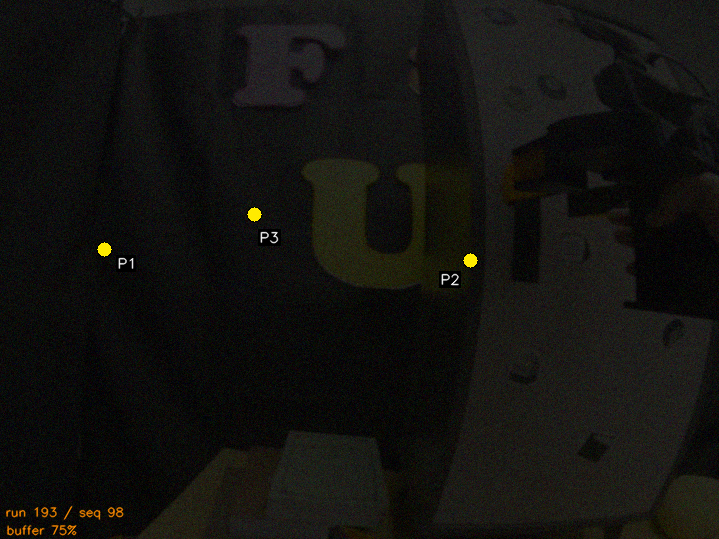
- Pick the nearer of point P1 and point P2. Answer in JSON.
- {"answer": "point P2"}
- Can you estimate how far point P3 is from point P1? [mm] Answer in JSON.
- {"answer_mm": 382}
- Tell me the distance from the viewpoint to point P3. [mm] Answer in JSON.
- {"answer_mm": 976}
